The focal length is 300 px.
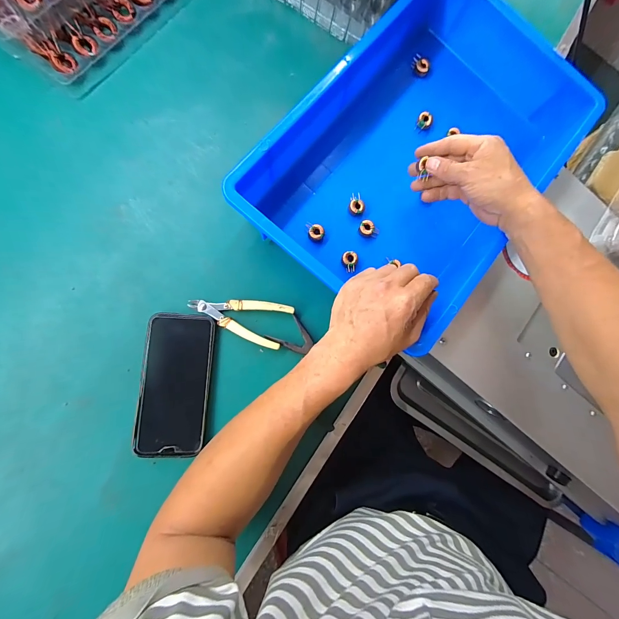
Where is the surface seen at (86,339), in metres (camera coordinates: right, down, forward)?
(-0.259, 0.034, 0.358)

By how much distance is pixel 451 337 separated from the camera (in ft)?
1.24

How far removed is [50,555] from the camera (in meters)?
0.33

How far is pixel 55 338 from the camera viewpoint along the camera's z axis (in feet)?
1.17

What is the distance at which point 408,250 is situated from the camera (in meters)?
0.41

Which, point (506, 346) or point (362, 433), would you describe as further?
point (362, 433)

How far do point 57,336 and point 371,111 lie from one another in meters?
0.50

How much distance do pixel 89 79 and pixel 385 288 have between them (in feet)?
1.49

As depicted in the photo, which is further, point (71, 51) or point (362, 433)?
point (362, 433)

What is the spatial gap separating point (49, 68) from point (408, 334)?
0.52 m

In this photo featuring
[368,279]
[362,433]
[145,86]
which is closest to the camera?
[368,279]

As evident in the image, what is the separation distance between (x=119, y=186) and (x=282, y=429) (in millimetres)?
352

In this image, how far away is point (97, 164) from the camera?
0.38 metres

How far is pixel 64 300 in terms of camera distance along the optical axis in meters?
0.36

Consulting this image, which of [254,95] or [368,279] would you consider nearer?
[368,279]

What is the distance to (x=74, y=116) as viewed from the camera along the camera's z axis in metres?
0.38

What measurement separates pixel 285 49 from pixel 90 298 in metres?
0.43

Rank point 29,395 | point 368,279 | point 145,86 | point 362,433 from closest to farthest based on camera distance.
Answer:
1. point 368,279
2. point 29,395
3. point 145,86
4. point 362,433

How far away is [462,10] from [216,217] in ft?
1.44

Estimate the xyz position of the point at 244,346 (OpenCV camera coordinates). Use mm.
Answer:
(-81, 46, 378)

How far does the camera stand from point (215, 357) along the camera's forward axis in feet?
1.21

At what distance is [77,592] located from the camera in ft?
1.10

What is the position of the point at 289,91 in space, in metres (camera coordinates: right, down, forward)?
(-0.027, -0.310, 0.421)
